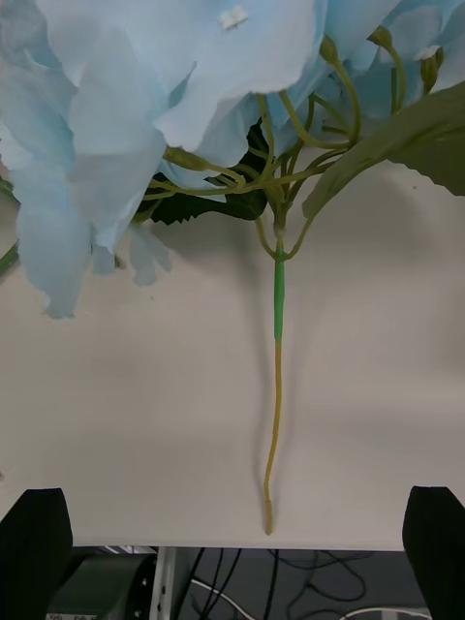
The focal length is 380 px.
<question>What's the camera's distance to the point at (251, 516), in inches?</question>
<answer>Approximately 10.0in</answer>
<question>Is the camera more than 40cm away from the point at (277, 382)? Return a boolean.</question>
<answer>False</answer>
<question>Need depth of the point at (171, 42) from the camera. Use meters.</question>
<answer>Approximately 0.069m</answer>
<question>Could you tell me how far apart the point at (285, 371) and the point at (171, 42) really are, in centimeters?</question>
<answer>Approximately 16.4cm</answer>
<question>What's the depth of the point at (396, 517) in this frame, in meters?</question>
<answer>Approximately 0.233m</answer>
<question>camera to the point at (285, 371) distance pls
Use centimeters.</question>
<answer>Approximately 20.5cm</answer>
